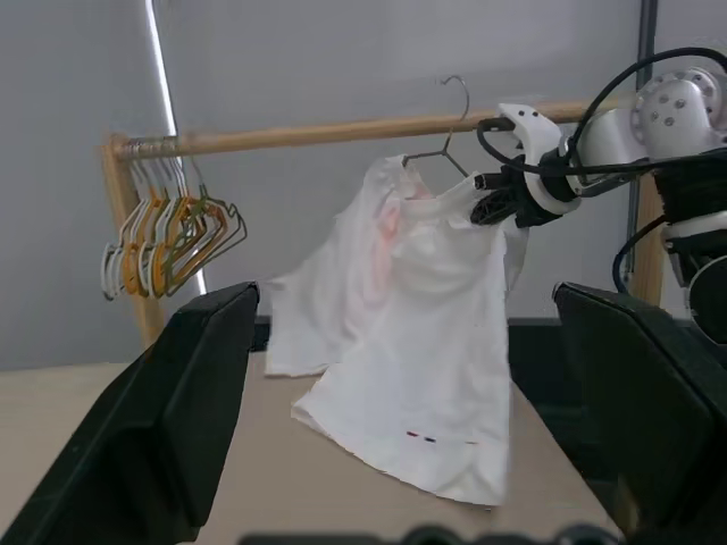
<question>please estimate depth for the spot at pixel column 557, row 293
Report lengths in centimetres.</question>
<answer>The depth is 10.4cm.</answer>
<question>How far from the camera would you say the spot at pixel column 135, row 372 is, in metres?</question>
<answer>Its depth is about 0.065m.</answer>
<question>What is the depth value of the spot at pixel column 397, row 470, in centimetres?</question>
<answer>38.5cm, roughly.</answer>
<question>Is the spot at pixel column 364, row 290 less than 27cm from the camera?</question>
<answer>no</answer>
